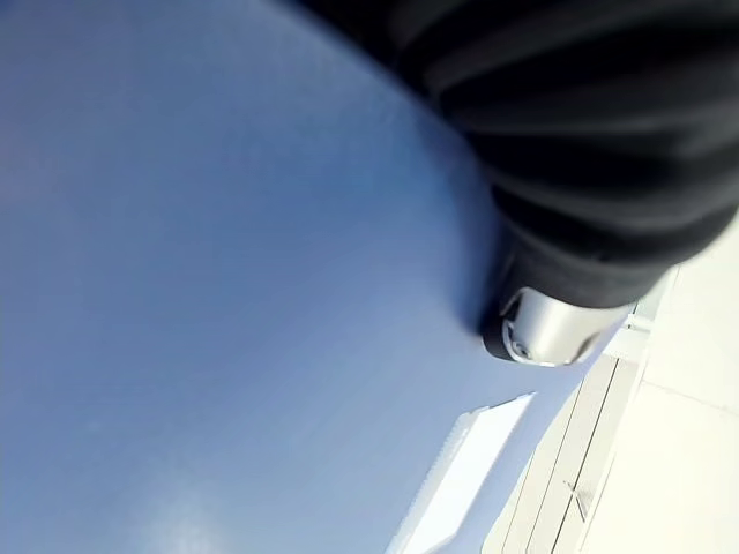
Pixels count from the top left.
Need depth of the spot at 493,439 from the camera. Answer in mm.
Somewhere near 113 mm.
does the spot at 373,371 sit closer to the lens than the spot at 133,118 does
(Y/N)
N
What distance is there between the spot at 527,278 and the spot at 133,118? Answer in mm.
Roughly 61 mm.
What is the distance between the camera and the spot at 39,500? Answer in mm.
It's roughly 43 mm from the lens.
